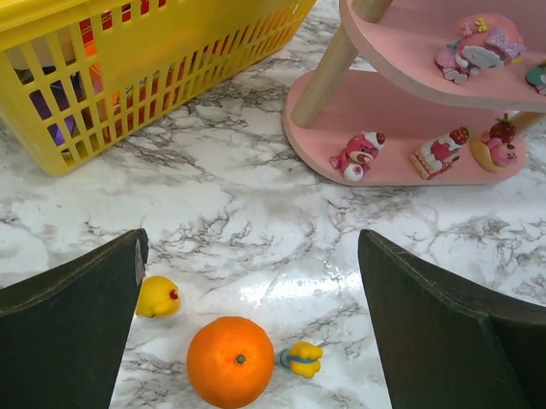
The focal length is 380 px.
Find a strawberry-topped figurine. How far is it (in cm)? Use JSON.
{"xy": [436, 154], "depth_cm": 46.8}
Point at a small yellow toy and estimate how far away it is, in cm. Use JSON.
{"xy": [159, 297], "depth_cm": 32.1}
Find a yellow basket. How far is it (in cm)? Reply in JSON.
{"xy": [84, 53], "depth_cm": 25.7}
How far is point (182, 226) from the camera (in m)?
0.41
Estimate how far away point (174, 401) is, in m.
0.34
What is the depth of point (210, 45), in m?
0.39
